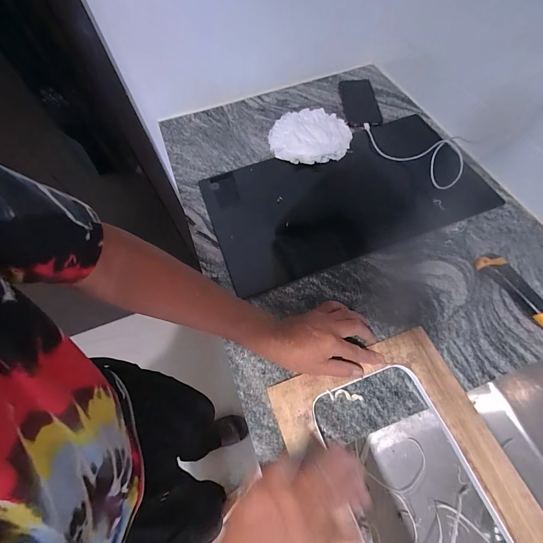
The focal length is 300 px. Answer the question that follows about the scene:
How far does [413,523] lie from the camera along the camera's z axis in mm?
505

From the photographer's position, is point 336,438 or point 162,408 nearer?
point 336,438

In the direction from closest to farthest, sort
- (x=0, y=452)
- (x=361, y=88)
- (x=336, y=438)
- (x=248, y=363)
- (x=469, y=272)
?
(x=0, y=452), (x=336, y=438), (x=248, y=363), (x=469, y=272), (x=361, y=88)

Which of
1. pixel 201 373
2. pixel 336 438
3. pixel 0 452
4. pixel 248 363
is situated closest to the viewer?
pixel 0 452

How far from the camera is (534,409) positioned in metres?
0.55

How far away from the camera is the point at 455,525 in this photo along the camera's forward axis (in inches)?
19.61

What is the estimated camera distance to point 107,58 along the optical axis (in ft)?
1.89

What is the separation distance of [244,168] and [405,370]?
0.48 metres

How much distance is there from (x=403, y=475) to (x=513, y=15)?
0.89m

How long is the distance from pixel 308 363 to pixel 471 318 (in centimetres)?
26.5

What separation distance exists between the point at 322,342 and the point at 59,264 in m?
0.30

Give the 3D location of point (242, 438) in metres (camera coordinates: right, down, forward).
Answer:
(-0.111, 0.635, 1.124)

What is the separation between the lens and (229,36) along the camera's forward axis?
2.061 ft

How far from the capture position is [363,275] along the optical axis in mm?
492

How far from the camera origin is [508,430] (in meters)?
0.56

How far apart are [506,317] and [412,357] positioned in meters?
0.17

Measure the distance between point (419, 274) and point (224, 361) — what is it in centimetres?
112.7

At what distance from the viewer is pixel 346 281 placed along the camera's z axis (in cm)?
48.8

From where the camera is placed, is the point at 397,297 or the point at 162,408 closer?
the point at 397,297

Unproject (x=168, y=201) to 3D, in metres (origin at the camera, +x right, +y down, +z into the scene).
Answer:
(-0.301, -0.203, 0.860)

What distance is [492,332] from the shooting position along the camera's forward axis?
43.4 cm

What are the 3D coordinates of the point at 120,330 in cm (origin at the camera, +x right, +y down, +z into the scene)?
(-70.4, 27.7, 137.5)

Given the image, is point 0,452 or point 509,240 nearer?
point 0,452
